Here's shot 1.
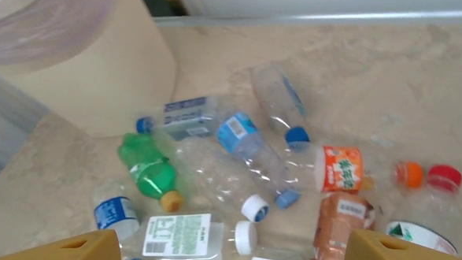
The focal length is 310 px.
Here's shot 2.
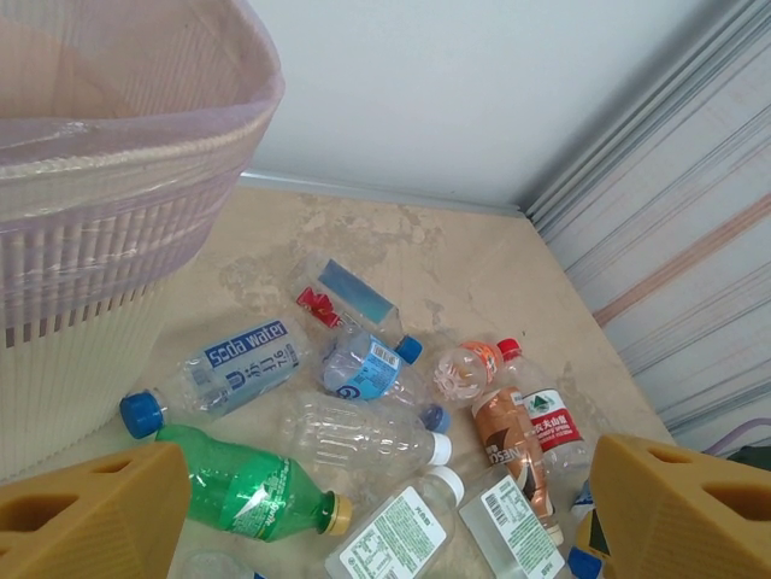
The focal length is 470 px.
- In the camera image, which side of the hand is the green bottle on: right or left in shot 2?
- left
